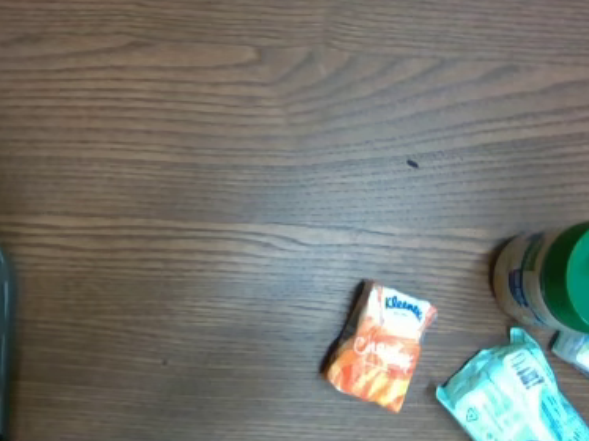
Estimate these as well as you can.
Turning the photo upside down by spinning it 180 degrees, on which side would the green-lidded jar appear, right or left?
Left
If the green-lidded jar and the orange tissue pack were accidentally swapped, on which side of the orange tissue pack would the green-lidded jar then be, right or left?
Left
